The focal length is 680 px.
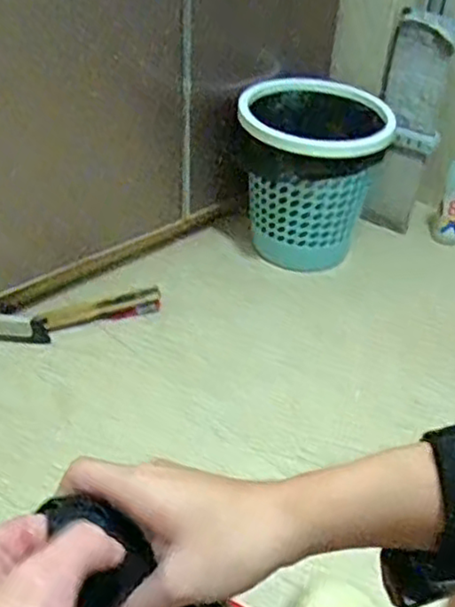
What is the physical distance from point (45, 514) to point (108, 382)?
27.76 inches

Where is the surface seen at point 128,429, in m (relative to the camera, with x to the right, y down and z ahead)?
(-0.136, 0.175, 0.955)

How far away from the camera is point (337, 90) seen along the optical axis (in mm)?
1236

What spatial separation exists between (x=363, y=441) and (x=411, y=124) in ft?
2.031

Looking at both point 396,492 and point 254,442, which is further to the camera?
point 254,442

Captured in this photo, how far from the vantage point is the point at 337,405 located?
3.382 feet

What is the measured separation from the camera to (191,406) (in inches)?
39.28

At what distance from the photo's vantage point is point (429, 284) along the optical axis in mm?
1344

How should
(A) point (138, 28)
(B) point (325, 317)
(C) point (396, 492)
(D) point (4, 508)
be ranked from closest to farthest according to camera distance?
(C) point (396, 492)
(D) point (4, 508)
(A) point (138, 28)
(B) point (325, 317)

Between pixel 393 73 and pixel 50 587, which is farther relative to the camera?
pixel 393 73

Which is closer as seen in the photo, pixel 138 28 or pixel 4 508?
pixel 4 508

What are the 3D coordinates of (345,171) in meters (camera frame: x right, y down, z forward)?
(0.192, -0.211, 1.105)

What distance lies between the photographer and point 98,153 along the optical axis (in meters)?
1.244

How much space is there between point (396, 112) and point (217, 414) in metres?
0.661

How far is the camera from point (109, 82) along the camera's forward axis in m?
1.160

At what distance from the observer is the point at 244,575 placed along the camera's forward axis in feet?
0.997

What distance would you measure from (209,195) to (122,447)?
0.513 meters

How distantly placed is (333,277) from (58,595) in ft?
3.455

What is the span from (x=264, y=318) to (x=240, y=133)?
309mm

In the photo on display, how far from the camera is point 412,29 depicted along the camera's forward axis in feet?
3.914

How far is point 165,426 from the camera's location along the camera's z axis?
3.166 ft

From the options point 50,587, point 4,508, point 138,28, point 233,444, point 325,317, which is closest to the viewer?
point 50,587

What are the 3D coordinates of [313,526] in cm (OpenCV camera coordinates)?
(3.9, 10.2, 30.5)
